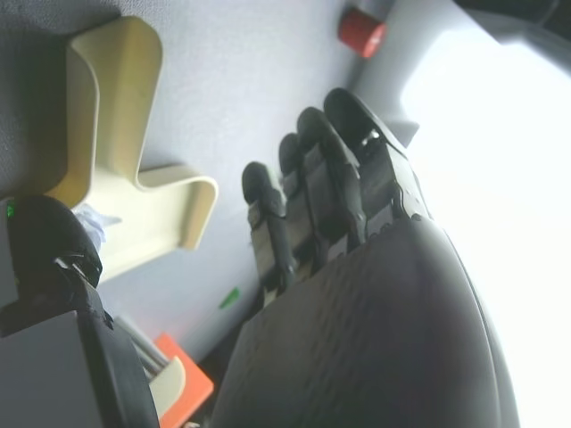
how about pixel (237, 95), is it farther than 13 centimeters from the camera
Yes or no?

yes

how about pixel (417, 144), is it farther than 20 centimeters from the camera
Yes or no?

yes

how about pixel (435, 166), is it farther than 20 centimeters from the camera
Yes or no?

yes

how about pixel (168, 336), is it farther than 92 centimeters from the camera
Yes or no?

no

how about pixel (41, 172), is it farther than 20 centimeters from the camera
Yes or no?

no

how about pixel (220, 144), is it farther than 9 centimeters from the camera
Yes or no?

yes

